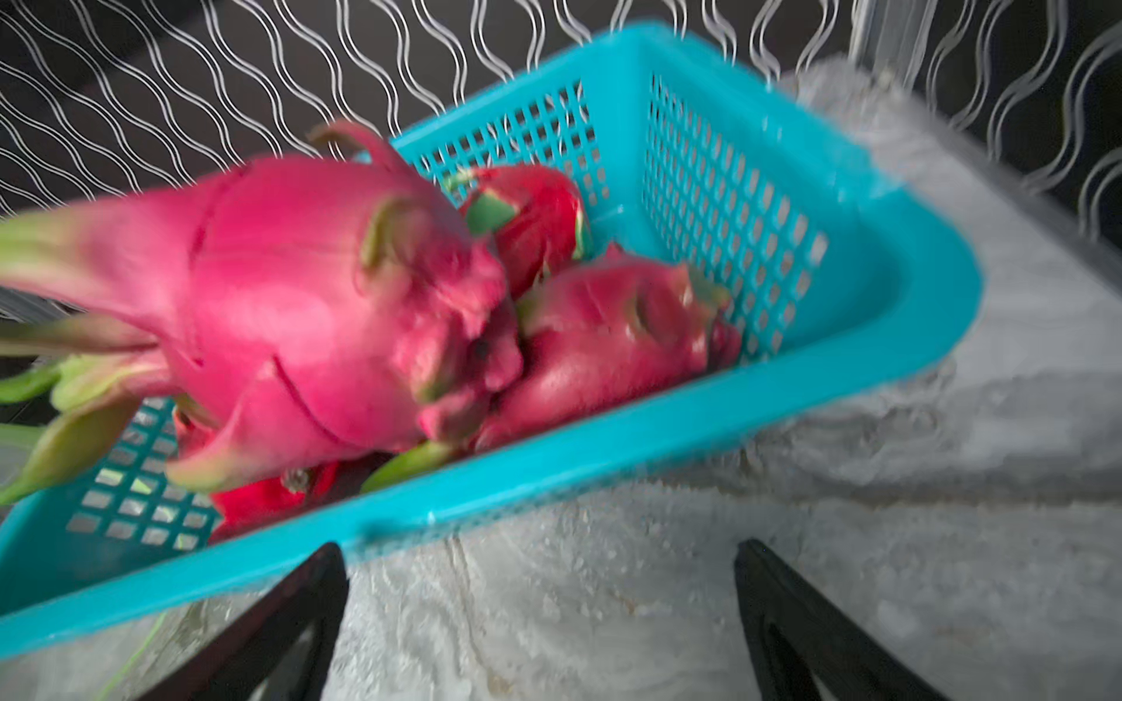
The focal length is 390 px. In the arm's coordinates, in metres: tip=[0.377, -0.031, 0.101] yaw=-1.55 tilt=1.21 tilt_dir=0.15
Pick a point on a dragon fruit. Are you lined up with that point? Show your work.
Dragon fruit: at (294, 290)
Spot straight below the gripper: (623, 632)
Error right in the picture: about -0.050 m
Error up in the picture: about 0.050 m
Picture right, in the arm's axes = (cos(yaw), sin(yaw)) = (cos(-1.55), sin(-1.55)) = (0.021, -1.000)
Picture up, in the arm's axes = (-sin(yaw), cos(yaw)) = (1.000, 0.021)
Move = error right * picture right + error up * picture up = -0.050 * (0.021, -1.000) + 0.050 * (1.000, 0.021) = (0.049, 0.051) m
New position = tip + move = (0.377, -0.031) + (0.049, 0.051) = (0.426, 0.020) m
Distance to move = sqrt(0.049^2 + 0.051^2) = 0.071 m
Lined up (within 0.02 m)? 0.071 >= 0.02, so no
